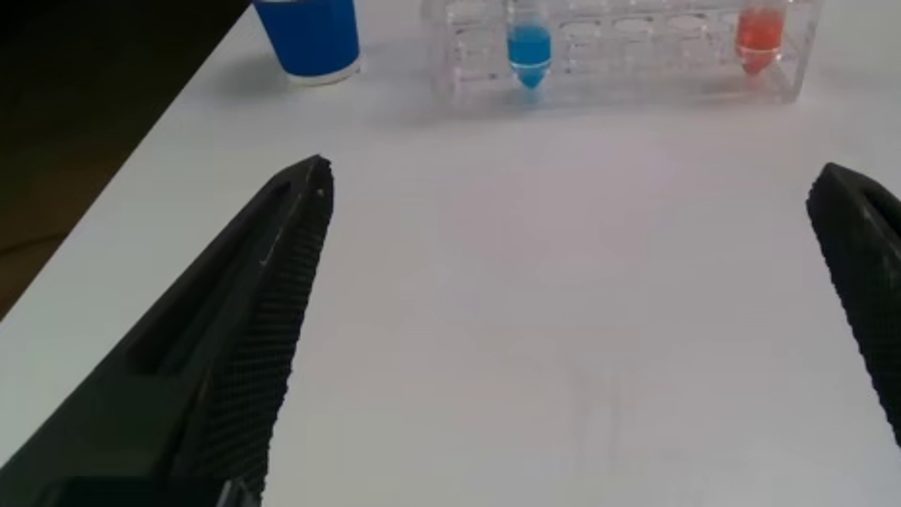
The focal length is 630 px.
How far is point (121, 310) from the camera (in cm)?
31.0
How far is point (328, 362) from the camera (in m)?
0.278
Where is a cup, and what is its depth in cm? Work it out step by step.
Location: (314, 8)
Edge pixels: (258, 12), (352, 2)
Size in pixels = √((352 - 258)² + (12 - 2)²) = 95 px
Real size ≈ 6.3 cm
Distance from the camera = focal length · real size / size in pixels = 630 · 6.3 / 95 = 41.8 cm
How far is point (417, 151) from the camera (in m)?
0.393
